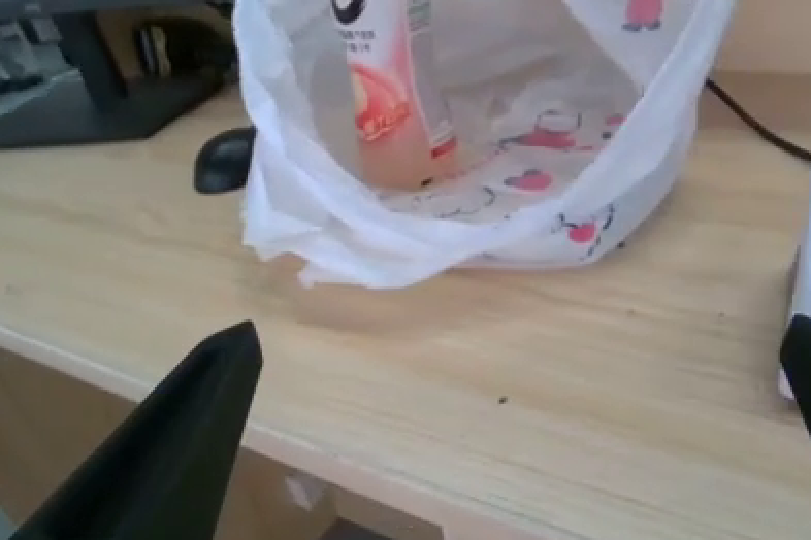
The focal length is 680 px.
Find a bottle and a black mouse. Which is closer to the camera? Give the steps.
Bottle: pixel (403, 114), depth ≈ 44.4 cm
Black mouse: pixel (223, 155), depth ≈ 52.9 cm
Comparison: 44.4 < 52.9
Answer: bottle
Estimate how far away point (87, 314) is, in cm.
40.4
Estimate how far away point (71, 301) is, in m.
0.418
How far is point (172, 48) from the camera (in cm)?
83.2
